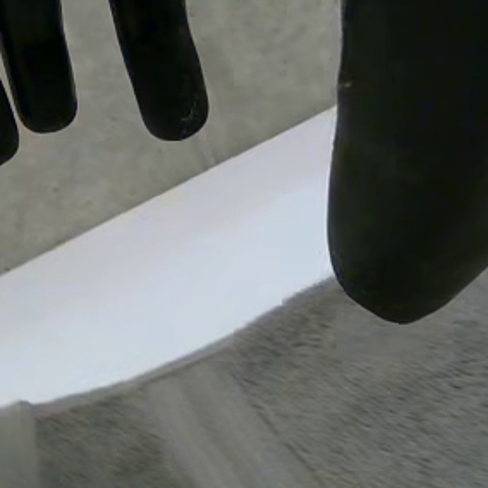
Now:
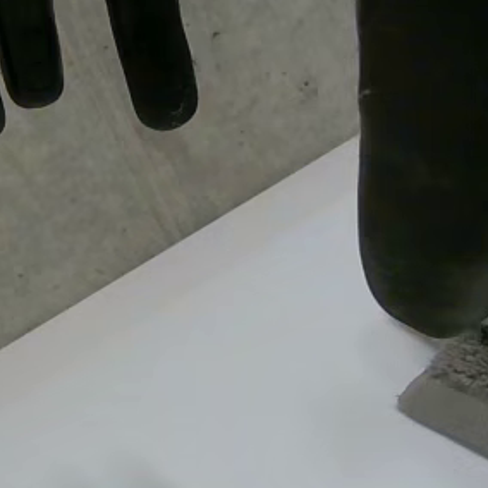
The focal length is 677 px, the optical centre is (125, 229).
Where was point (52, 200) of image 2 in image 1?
[91, 115]
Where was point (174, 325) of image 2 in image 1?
[213, 249]
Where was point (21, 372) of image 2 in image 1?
[55, 283]
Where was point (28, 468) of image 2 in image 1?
[70, 375]
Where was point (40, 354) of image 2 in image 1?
[73, 268]
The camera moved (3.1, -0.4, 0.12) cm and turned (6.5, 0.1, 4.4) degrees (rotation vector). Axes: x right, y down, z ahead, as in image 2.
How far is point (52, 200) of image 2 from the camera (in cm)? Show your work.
In image 1: (91, 115)
Lens distortion: small
Corrected for the turn = (91, 115) rotated by (-6.5, -0.1, -4.4) degrees = (85, 196)
Parallax in x = 85 − 52 = 33 px
Pixels from centre = 85 − 125 = -40 px
Depth = (focal length × move right − pixels from centre × move ahead) ÷ parallax = (677 × 3.1 − (-40) × 0.12) ÷ 33 = (2098.7 − (-4.8)) ÷ 33 = 2103.5 ÷ 33 = 63.7 cm
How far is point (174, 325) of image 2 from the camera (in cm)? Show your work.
In image 1: (213, 249)
Lens distortion: small
Corrected for the turn = (213, 249) rotated by (-6.5, -0.1, -4.4) degrees = (217, 320)
Parallax in x = 217 − 174 = 43 px
Pixels from centre = 217 − 125 = 92 px
Depth = (focal length × move right − pixels from centre × move ahead) ÷ parallax = (677 × 3.1 − 92 × 0.12) ÷ 43 = (2098.7 − 11.04) ÷ 43 = 2087.66 ÷ 43 = 48.6 cm
